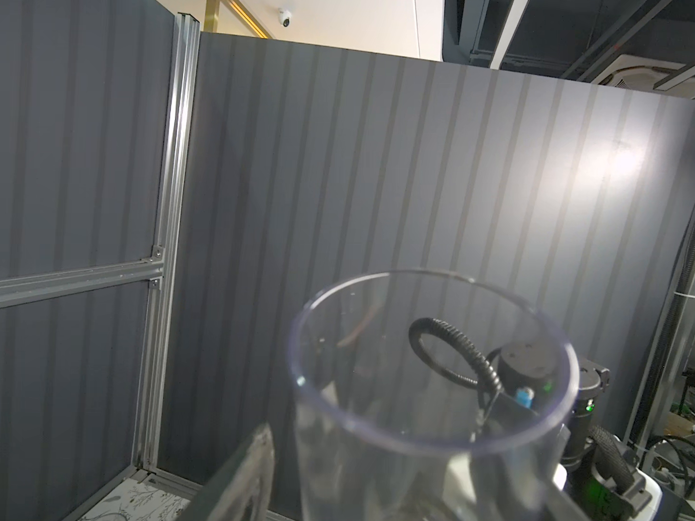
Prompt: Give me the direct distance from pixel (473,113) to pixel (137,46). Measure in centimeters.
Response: ~62.2 centimeters

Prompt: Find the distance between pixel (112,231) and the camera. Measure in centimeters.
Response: ~65.5 centimeters

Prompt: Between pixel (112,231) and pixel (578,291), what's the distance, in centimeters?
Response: ~88.3 centimeters

